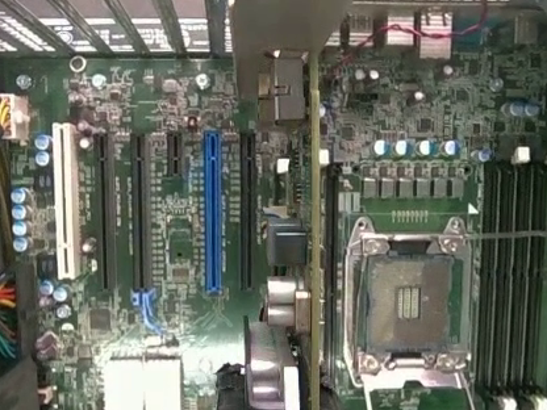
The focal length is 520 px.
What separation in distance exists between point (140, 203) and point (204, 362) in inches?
3.95

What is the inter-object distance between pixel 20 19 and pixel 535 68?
277 mm

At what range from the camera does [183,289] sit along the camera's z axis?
0.973 feet

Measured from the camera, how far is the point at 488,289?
0.311m

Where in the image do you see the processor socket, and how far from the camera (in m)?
(404, 296), 0.309 m

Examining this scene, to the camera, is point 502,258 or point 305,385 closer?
point 305,385

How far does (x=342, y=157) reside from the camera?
0.302 metres

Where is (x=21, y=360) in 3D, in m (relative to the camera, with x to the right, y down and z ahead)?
(-0.131, 0.081, 0.258)

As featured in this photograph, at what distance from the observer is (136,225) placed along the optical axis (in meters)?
0.290

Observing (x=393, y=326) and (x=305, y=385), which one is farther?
(x=393, y=326)

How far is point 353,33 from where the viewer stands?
0.285 m

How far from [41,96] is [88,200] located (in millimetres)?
63

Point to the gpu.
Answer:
[312,237]

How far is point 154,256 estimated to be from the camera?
294mm

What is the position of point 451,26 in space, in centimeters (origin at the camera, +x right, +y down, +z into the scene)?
(9.2, -9.2, 27.6)

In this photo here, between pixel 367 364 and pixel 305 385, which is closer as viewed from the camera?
pixel 305 385

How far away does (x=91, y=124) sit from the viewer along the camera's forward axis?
288mm

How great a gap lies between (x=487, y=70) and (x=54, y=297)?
28.1 centimetres

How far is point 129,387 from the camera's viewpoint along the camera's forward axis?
29.2 cm
